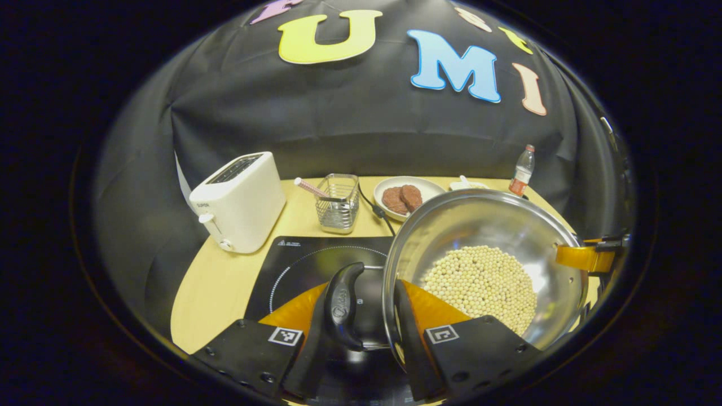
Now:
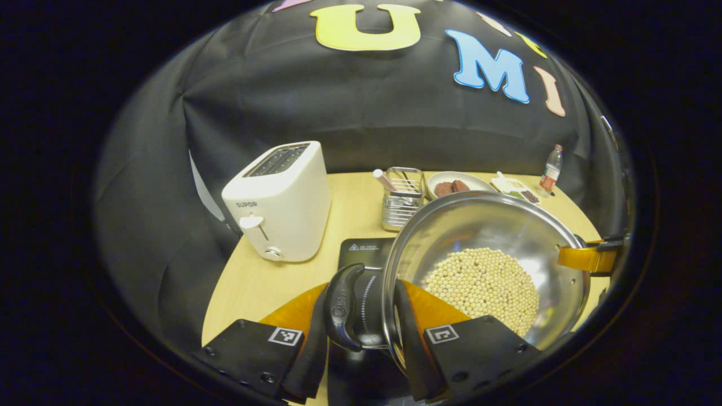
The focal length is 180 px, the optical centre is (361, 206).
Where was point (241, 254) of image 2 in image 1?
[208, 246]
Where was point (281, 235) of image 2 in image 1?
[233, 230]
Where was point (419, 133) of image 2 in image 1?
[373, 139]
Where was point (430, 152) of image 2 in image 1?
[385, 157]
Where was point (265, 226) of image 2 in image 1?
[217, 222]
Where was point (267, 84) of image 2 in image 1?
[238, 98]
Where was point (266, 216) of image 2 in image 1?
[217, 214]
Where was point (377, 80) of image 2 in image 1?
[331, 91]
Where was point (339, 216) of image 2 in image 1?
[289, 216]
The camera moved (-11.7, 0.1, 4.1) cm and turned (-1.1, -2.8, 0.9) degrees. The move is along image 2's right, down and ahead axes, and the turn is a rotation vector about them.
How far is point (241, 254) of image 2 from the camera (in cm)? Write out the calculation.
Same point in image 1: (208, 246)
Lens distortion: too large to triangulate
Depth by eye ≈ 31.7 cm
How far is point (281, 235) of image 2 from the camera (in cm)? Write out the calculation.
Same point in image 1: (233, 230)
Lens distortion: too large to triangulate
Depth by eye ≈ 25.4 cm
